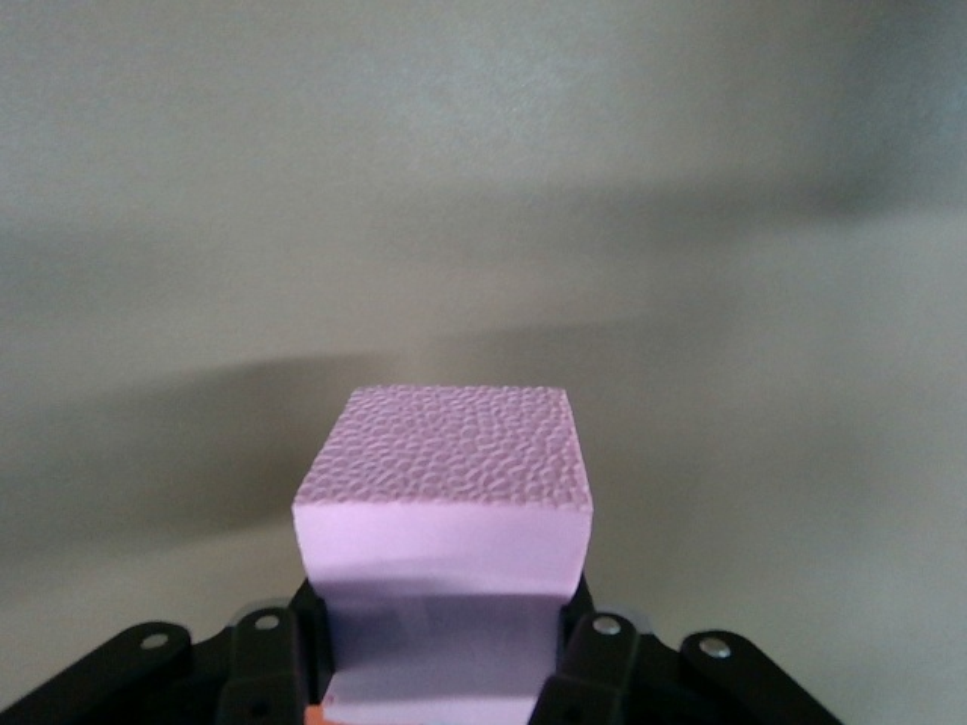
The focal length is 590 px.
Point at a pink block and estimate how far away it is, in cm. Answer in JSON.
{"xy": [441, 509], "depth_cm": 11.3}
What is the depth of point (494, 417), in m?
0.142
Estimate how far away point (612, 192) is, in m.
0.268
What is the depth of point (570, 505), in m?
0.115
